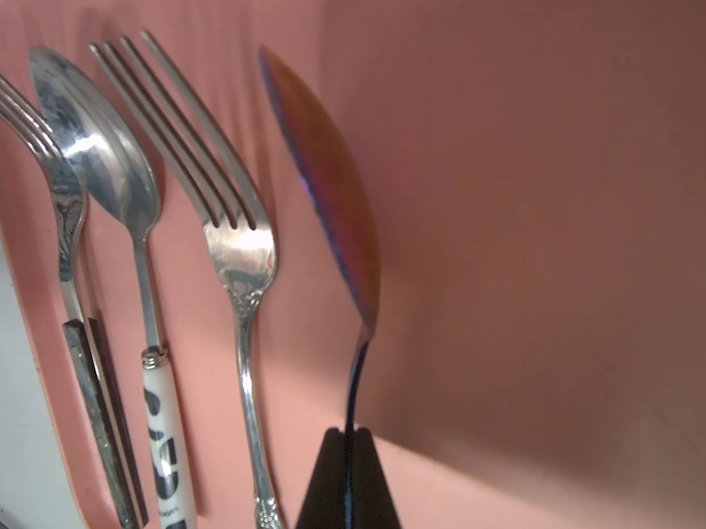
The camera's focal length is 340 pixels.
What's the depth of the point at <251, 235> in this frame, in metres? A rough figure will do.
0.10 m
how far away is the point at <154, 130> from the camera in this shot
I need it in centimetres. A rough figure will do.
10 cm
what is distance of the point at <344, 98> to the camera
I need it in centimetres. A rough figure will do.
8 cm
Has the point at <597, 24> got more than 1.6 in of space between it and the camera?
Yes
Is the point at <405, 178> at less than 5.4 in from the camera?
Yes
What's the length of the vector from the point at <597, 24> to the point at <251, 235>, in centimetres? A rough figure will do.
9 cm
